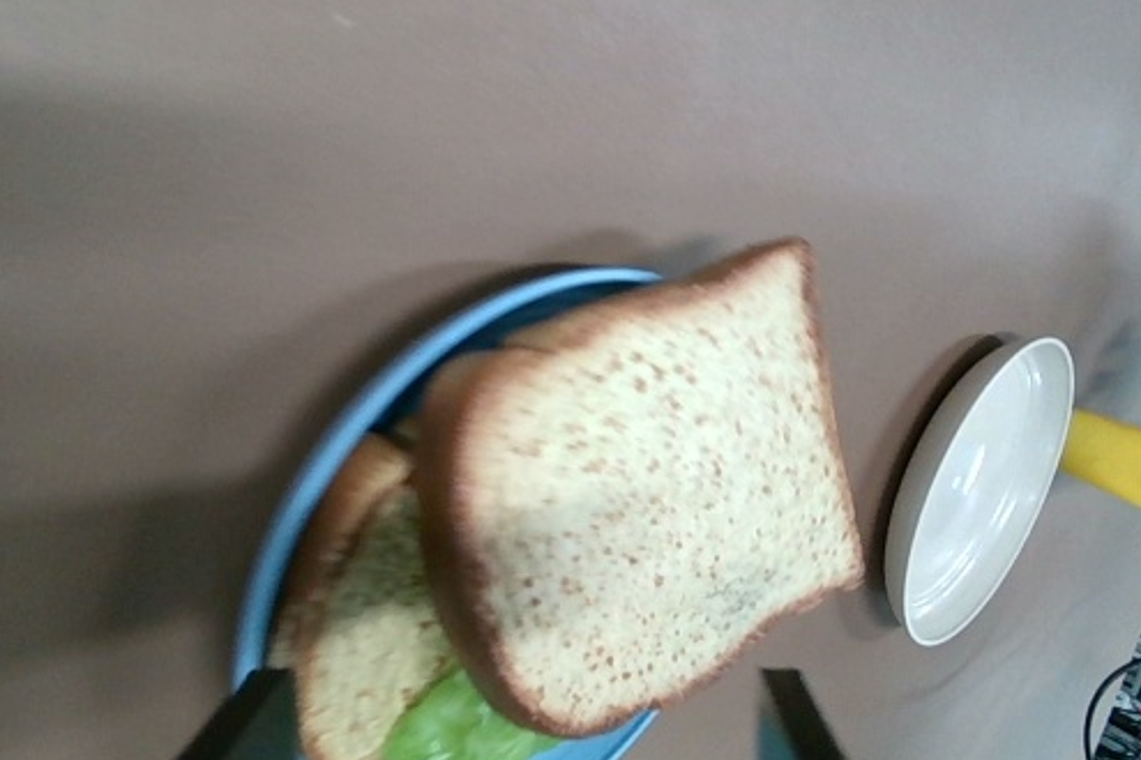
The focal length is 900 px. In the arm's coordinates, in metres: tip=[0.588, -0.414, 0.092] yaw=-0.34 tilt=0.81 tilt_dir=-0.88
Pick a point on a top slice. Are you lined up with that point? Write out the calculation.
Top slice: pixel (648, 487)
Where the gripper would land if lowered straight down: (351, 533)
Gap right in the image ≈ 0.067 m
Gap up in the image ≈ -0.003 m
Image right, in the arm's axes = (cos(yaw), sin(yaw)) = (cos(-0.34), sin(-0.34)) = (0.943, -0.333)
Image up, in the arm's axes = (-sin(yaw), cos(yaw)) = (0.333, 0.943)
Move = gap right × image right + gap up × image up = 0.067 × (0.943, -0.333) + (-0.003) × (0.333, 0.943) = (0.062, -0.025) m
Goal = tip + move = (0.588, -0.414) + (0.062, -0.025) = (0.650, -0.439) m
Length of the move = √(0.062² + (-0.025)²) = 0.067 m
Lined up (within 0.02 m)? 0.067 ≥ 0.02, so no
